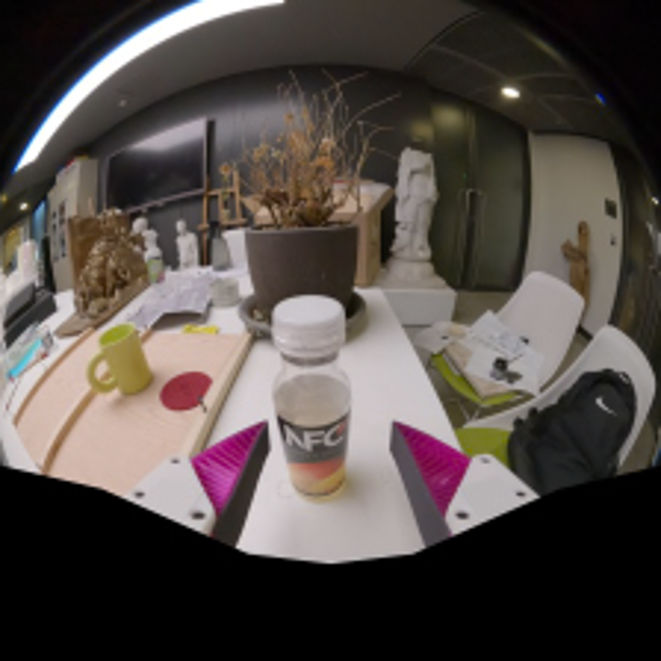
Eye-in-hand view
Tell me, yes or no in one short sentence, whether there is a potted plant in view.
Yes, there is a dried-out plant in a pot.
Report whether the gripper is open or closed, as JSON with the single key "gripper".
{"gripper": "open"}
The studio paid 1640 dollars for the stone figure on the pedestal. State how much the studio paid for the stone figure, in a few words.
1640 dollars
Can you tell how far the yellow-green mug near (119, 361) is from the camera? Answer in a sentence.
The depth is 286 millimetres.
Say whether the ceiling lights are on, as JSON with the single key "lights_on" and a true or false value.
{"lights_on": true}
